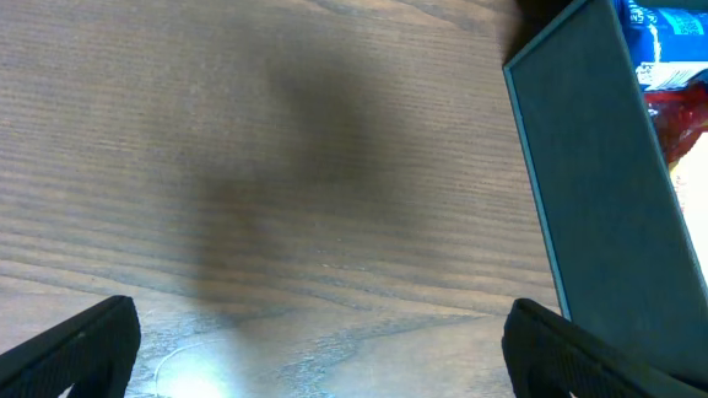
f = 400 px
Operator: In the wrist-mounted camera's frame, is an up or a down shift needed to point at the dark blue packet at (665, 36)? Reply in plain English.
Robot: Up, in the camera frame.
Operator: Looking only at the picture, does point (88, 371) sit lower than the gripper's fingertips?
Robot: Yes.
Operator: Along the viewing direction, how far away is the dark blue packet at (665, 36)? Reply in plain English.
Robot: It's about 19.9 centimeters away.
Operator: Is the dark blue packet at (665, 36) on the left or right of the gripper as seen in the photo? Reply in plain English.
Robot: Right, judging by the image.
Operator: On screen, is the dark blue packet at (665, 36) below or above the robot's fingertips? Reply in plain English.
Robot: In the image, the dark blue packet at (665, 36) is above the robot's fingertips.
